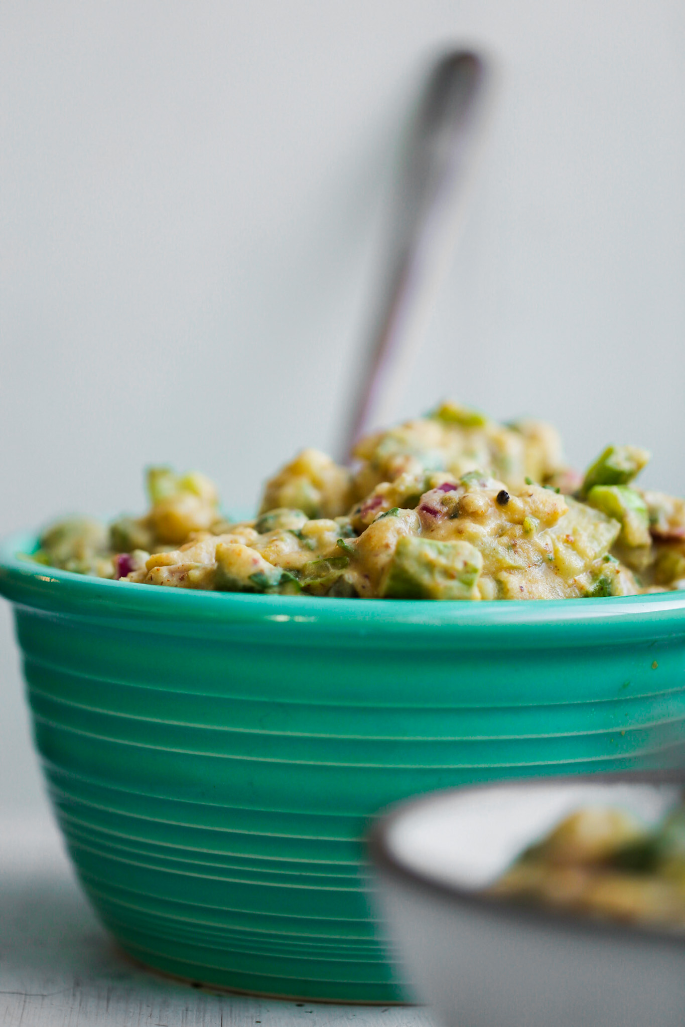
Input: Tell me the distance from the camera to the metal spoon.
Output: About 45.2 centimeters.
